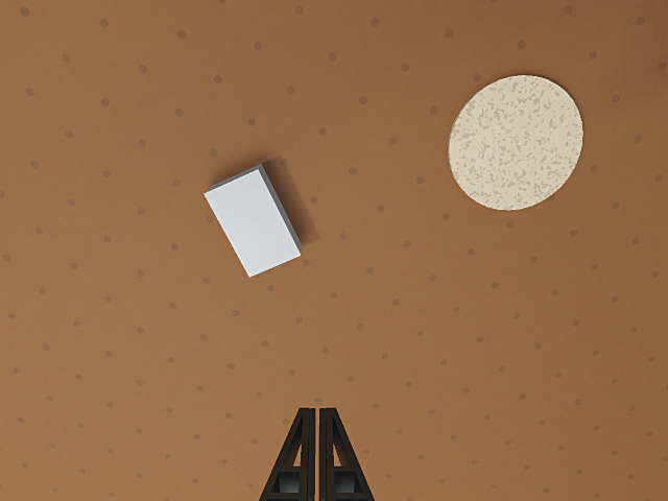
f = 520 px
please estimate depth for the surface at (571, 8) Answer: Somewhere near 32.8 centimetres.
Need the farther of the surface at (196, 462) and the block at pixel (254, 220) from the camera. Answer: My answer is the surface at (196, 462).
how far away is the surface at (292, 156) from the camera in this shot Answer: Depth: 35.6 centimetres.
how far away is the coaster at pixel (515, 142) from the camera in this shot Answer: Maybe 35.3 centimetres.
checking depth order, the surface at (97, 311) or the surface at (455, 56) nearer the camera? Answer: The surface at (455, 56) sits closer.
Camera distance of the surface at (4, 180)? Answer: That's 35.7 centimetres.
